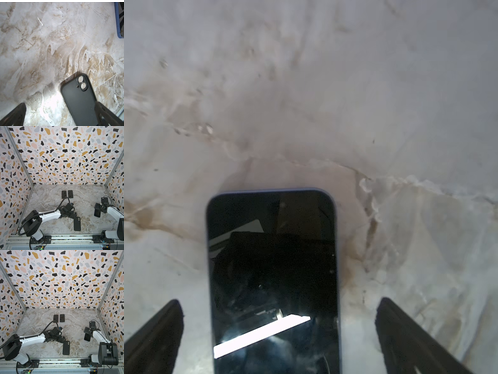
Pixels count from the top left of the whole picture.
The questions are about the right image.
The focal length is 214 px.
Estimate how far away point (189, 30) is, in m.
0.127
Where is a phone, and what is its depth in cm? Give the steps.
Pixel: (272, 251)
Opposite edges: (209, 287), (338, 283)
Span in the image = √((338 - 209)² + (287 - 283)²) = 129 px
True span ≈ 7.2 cm
Distance from the camera = focal length · true span / span in the image = 214 · 7.2 / 129 = 11.9 cm
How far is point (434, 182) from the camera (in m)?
0.119
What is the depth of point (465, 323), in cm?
11.9
